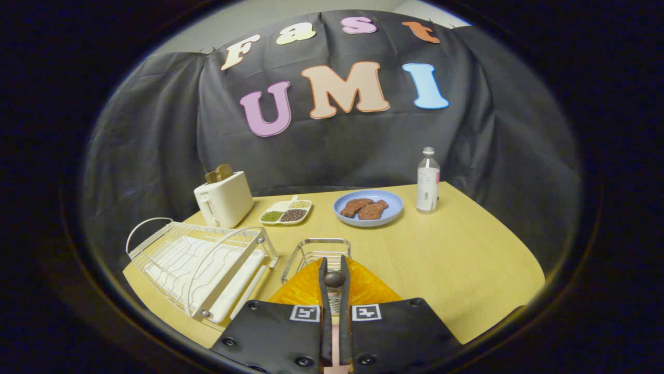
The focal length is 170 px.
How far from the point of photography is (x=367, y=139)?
69.4 centimetres

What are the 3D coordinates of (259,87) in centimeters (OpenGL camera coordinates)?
(-38.6, 62.6, -63.7)

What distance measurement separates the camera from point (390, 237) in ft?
1.171

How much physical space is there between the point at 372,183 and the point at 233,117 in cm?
83.7

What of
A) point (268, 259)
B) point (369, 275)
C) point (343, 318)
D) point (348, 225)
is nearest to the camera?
point (343, 318)

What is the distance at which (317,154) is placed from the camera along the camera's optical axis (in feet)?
2.465

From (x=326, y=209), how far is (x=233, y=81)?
0.970m

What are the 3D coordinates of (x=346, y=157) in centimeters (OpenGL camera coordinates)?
(5.2, 18.7, -73.9)

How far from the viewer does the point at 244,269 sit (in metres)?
0.268

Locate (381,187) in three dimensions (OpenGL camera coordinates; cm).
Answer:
(21.7, 3.5, -76.2)

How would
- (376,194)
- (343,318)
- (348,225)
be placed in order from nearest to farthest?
(343,318) < (348,225) < (376,194)

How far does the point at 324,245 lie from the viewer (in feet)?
1.172

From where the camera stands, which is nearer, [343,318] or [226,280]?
[343,318]

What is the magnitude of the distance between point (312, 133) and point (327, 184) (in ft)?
0.924

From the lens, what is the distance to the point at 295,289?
0.288 feet

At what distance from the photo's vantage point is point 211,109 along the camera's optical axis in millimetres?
694

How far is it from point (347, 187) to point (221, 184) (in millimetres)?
543

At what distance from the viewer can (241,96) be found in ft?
2.170

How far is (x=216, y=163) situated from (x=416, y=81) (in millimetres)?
1179

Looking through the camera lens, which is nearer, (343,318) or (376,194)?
(343,318)

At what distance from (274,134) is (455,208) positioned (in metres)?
0.819

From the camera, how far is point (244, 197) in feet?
1.938

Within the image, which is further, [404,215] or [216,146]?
[216,146]
